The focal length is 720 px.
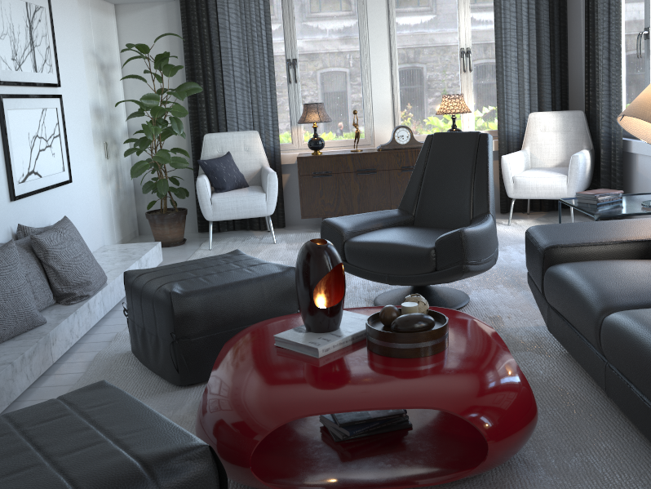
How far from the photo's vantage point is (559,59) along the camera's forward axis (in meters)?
5.72

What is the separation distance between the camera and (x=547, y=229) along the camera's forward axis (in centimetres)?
305

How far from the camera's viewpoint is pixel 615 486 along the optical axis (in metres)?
1.87

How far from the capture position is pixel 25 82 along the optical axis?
3.78 metres

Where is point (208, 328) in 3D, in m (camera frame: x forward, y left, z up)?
(2.75, 0.44, -0.31)

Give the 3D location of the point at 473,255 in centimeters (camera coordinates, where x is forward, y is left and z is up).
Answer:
(314, -64, -5)

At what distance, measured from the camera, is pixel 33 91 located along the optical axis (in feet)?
12.9

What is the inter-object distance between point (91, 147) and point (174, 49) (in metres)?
1.43

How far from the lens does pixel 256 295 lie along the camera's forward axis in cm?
285

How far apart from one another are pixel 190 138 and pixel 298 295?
404 centimetres

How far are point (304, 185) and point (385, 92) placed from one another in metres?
1.08

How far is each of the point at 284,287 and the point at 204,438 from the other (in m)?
1.04

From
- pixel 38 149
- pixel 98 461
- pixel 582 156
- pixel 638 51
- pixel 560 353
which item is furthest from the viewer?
pixel 582 156

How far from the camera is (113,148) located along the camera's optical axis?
5584 millimetres

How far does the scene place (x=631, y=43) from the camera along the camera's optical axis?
509cm

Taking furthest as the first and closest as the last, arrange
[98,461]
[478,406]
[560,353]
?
1. [560,353]
2. [478,406]
3. [98,461]

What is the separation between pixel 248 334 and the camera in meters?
2.40

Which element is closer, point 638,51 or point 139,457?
point 139,457

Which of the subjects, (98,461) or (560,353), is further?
(560,353)

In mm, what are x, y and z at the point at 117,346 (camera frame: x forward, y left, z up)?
(3254, 917, -449)

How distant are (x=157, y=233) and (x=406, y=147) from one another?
2.01 m

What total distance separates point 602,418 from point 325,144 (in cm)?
405

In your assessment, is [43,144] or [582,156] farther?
[582,156]
